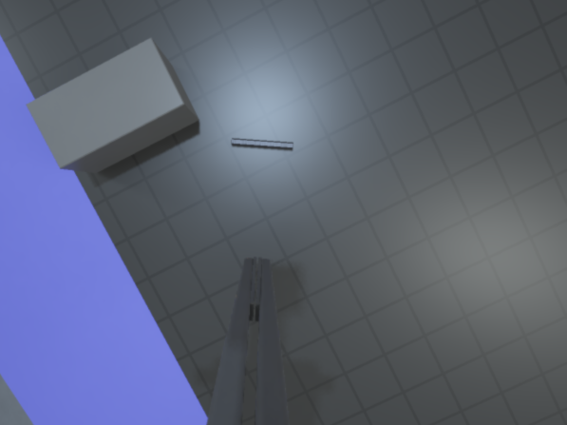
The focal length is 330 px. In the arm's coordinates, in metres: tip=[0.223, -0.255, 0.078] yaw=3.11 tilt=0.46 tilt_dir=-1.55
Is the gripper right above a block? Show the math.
Block: pixel (113, 109)
Going straight down, the gripper lands at: (261, 239)
Offset right in the picture ≈ -0.096 m
Offset up in the picture ≈ 0.082 m
Picture right, in the arm's axes = (cos(yaw), sin(yaw)) = (cos(3.11), sin(3.11)) = (-1.000, 0.032)
Picture up, in the arm's axes = (-sin(yaw), cos(yaw)) = (-0.032, -1.000)
Move = offset right × picture right + offset up × picture up = -0.096 × (-1.000, 0.032) + 0.082 × (-0.032, -1.000) = (0.093, -0.085) m
Goal = tip + move = (0.223, -0.255) + (0.093, -0.085) = (0.316, -0.340) m
Distance to move = √(0.093² + (-0.085)²) = 0.126 m
Lined up (within 0.02 m)? 0.126 ≥ 0.02, so no
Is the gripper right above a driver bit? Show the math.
Driver bit: pixel (262, 144)
Going straight down, the gripper lands at: (261, 239)
Offset right in the picture ≈ -0.003 m
Offset up in the picture ≈ 0.072 m
Picture right, in the arm's axes = (cos(yaw), sin(yaw)) = (cos(3.11), sin(3.11)) = (-1.000, 0.032)
Picture up, in the arm's axes = (-sin(yaw), cos(yaw)) = (-0.032, -1.000)
Move = offset right × picture right + offset up × picture up = -0.003 × (-1.000, 0.032) + 0.072 × (-0.032, -1.000) = (0.001, -0.072) m
Goal = tip + move = (0.223, -0.255) + (0.001, -0.072) = (0.224, -0.327) m
Distance to move = √(0.001² + (-0.072)²) = 0.072 m
Lined up (within 0.02 m)? 0.072 ≥ 0.02, so no
